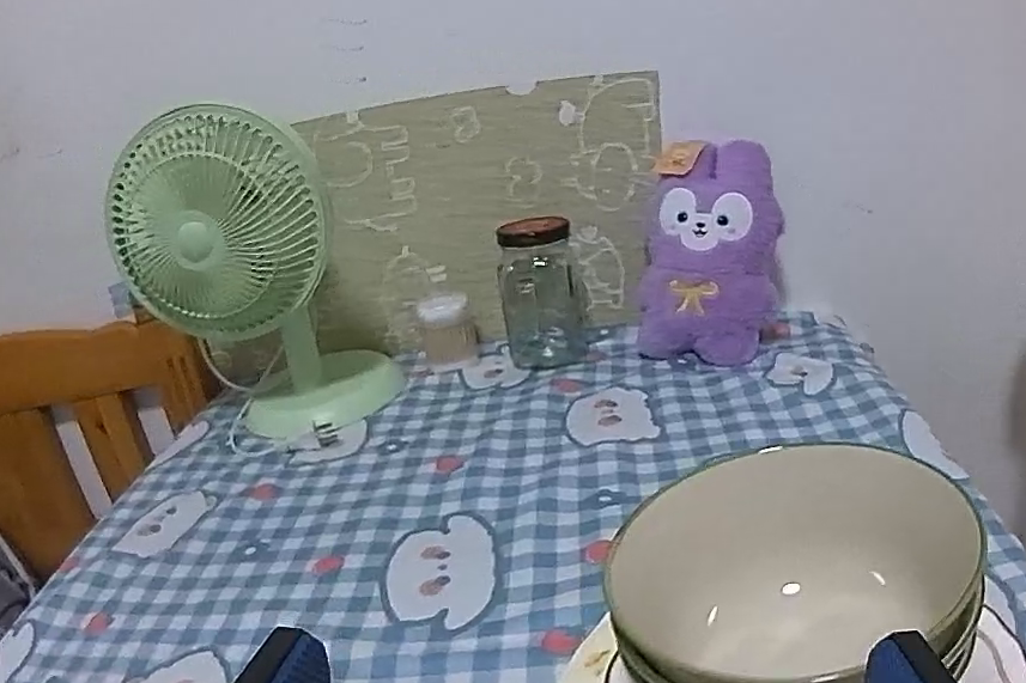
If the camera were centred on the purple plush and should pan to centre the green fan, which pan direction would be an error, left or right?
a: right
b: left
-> a
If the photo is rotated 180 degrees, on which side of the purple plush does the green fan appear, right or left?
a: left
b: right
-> b
